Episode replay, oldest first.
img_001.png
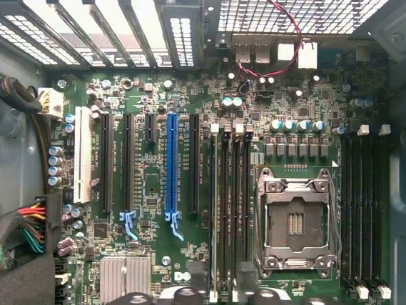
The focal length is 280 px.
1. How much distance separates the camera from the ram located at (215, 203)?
Roughly 25.8 centimetres from the viewpoint.
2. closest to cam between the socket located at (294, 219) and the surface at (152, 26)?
The closer one is the surface at (152, 26).
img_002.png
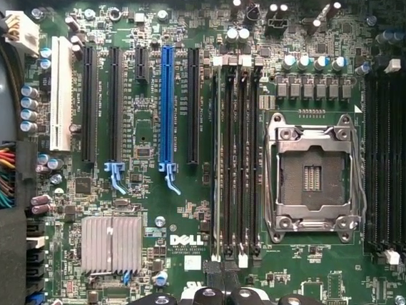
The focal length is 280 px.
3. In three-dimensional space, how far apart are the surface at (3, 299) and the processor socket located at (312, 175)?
They're about 23.1 centimetres apart.
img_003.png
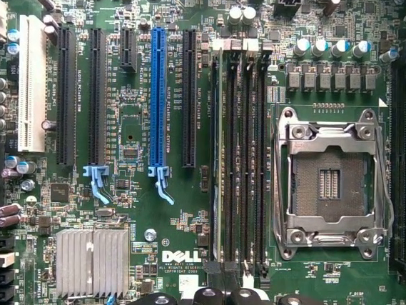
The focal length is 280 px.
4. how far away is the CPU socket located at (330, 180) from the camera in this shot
18.9 centimetres or so.
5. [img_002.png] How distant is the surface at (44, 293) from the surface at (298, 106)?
My estimate is 25.3 centimetres.
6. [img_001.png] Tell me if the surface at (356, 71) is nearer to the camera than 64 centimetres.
yes
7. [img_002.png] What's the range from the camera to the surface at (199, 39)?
It's roughly 23.0 centimetres from the lens.
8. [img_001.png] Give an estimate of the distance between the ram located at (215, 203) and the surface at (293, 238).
~8.1 centimetres
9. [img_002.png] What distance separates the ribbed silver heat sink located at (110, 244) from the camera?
It's roughly 21.4 centimetres from the lens.
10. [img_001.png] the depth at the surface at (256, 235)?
Estimated at 26.0 centimetres.
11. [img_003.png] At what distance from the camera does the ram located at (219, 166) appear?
Looks like 18.7 centimetres.
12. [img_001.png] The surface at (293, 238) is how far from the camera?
Around 25.9 centimetres.
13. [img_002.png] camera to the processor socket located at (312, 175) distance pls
22.3 centimetres, roughly.
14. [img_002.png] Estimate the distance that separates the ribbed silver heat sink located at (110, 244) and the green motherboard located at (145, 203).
It's about 4.0 centimetres.
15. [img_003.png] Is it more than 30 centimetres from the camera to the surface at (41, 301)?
no
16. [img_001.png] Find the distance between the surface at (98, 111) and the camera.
It's roughly 26.1 centimetres from the lens.
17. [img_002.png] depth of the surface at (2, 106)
The surface at (2, 106) sits about 21.4 centimetres away.
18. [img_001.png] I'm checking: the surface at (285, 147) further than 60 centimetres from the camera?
no
